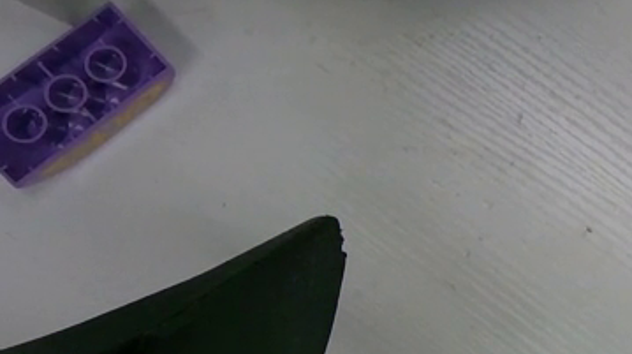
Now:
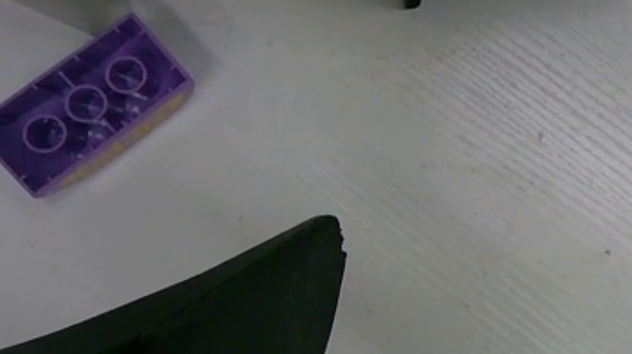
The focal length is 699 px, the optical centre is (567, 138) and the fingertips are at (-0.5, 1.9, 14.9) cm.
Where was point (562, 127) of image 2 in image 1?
[541, 109]
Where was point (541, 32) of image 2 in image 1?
[518, 16]
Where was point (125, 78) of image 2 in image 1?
[105, 67]
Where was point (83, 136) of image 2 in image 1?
[64, 126]
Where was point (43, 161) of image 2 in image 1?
[23, 151]
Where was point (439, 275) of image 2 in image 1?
[423, 257]
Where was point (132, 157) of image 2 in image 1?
[113, 147]
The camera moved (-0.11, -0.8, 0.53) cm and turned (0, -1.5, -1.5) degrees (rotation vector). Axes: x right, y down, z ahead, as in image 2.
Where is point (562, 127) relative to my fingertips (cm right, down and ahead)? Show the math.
Same point in image 1: (541, 109)
Lens distortion: small
Without the rotation = (541, 109) rotated by (0, 1.5, 1.5) degrees = (560, 109)
Shift in y = 109 - 127 = -18 px
Pixels from centre = 109 - 138 = -29 px
Depth = (focal length * move down - pixels from centre * move ahead) / shift = (699 * (-0.8) - (-29) * 0.53) / (-18) = (-559.2 - (-15.37)) / (-18) = -543.83 / (-18) = 30.2 cm
Right of the camera = (x - centre x) * depth / focal length = (562 - 567) * 30.2 / 699 = -0.2 cm
Down from the camera = (y - centre y) * depth / focal length = (127 - 138) * 30.2 / 699 = -0.5 cm
From the fingertips = (right, down, depth) - fingertips = (-0.2, -0.5, 30.2) - (-0.5, 1.9, 14.9) = (0.3, -2.4, 15.3) cm
Would the fingertips close on that exact spot? no
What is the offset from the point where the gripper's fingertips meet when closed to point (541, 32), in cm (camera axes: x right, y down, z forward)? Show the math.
Same point in image 1: (518, 16)
Lens distortion: small
Without the rotation = (518, 16) rotated by (0, 1.5, 1.5) degrees = (540, 15)
Shift in y = 15 - 32 = -17 px
Pixels from centre = 15 - 138 = -123 px
Depth = (focal length * move down - pixels from centre * move ahead) / shift = (699 * (-0.8) - (-123) * 0.53) / (-17) = (-559.2 - (-65.19)) / (-17) = -494.01 / (-17) = 29.1 cm
Right of the camera = (x - centre x) * depth / focal length = (541 - 567) * 29.1 / 699 = -1.1 cm
Down from the camera = (y - centre y) * depth / focal length = (32 - 138) * 29.1 / 699 = -4.4 cm
From the fingertips = (right, down, depth) - fingertips = (-1.1, -4.4, 29.1) - (-0.5, 1.9, 14.9) = (-0.6, -6.3, 14.2) cm
Would the fingertips close on that exact spot? no
